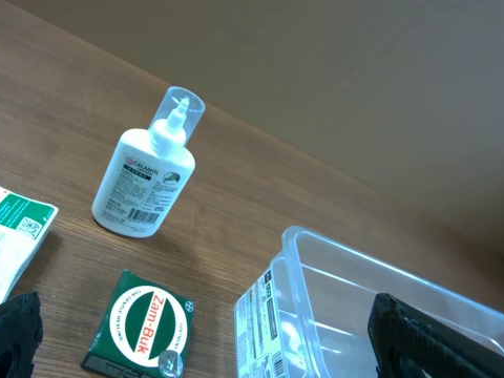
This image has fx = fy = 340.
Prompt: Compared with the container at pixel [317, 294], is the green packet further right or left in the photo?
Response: Left.

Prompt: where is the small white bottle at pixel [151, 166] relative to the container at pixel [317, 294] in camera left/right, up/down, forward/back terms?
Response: 14.4 centimeters to the left, then 11.4 centimeters up, then 5.4 centimeters back.

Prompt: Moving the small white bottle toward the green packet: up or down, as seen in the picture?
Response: Down.

